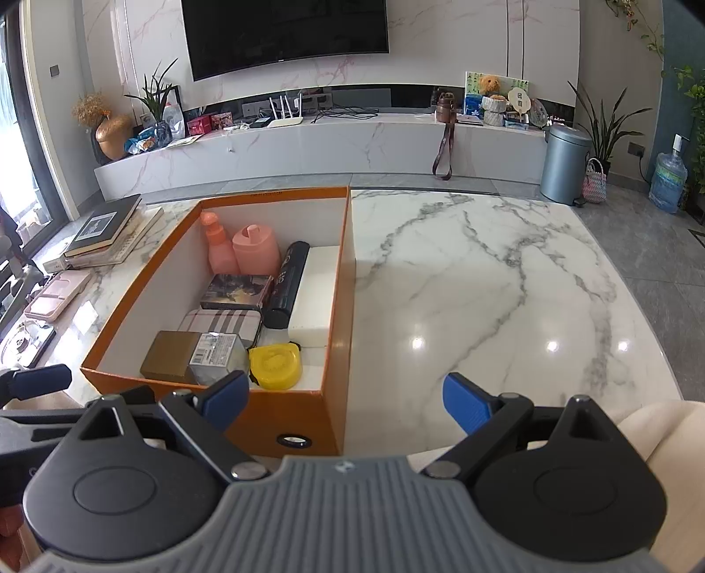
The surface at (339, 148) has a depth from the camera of 167.2 centimetres.
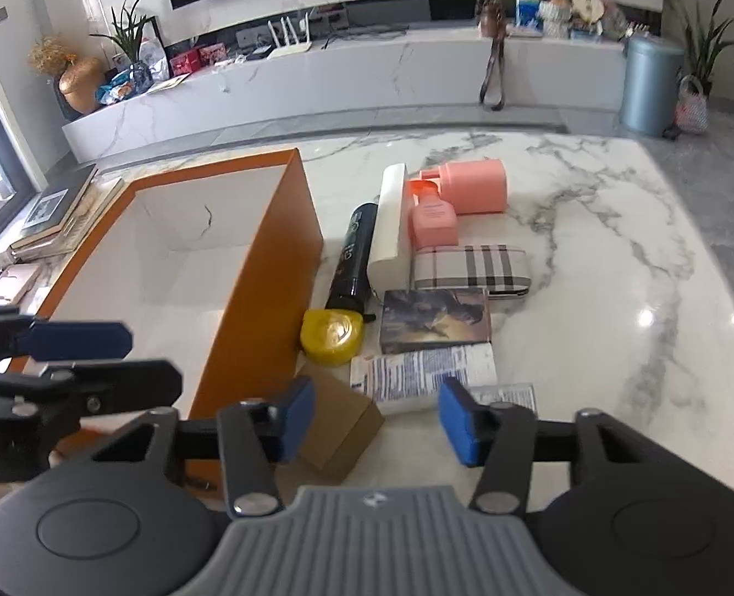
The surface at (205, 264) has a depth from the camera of 43.8 centimetres.
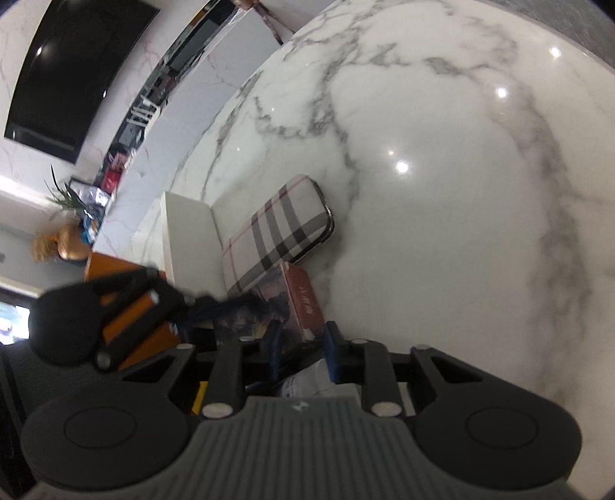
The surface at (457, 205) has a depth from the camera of 14.0 centimetres.
